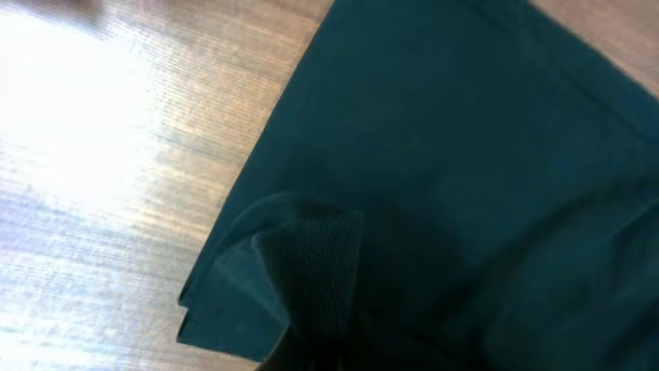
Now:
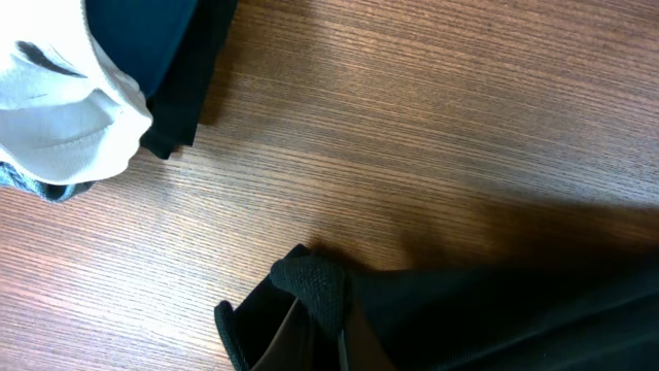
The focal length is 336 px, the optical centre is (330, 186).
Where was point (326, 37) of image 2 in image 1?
out of view
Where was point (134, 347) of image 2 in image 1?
[14, 214]
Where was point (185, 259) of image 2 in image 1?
[109, 99]
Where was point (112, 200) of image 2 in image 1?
[18, 15]
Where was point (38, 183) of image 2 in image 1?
out of view
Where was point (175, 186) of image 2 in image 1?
[109, 12]
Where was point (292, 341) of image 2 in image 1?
on the gripper
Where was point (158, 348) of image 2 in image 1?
[51, 216]
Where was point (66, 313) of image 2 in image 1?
out of view
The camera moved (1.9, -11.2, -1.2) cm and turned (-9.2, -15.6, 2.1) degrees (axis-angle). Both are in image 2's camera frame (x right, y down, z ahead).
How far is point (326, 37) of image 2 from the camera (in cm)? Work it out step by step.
In image 1: out of view, so can't triangulate
Depth: about 17.0 cm
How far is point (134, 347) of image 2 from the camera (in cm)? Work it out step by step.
In image 1: (14, 214)
Lens distortion: small
With the camera's turn undone = (14, 214) rotated by (9.2, 15.6, -2.1) degrees = (155, 167)
Disparity in y = 167 - 347 = -180 px
Pixels from centre = 167 - 186 = -19 px
Depth = (focal length * move down - pixels from centre * move ahead) / disparity = (336 * (-11.2) - (-19) * (-1.2)) / (-180) = (-3763.2 - 22.8) / (-180) = -3786 / (-180) = 21.0 cm
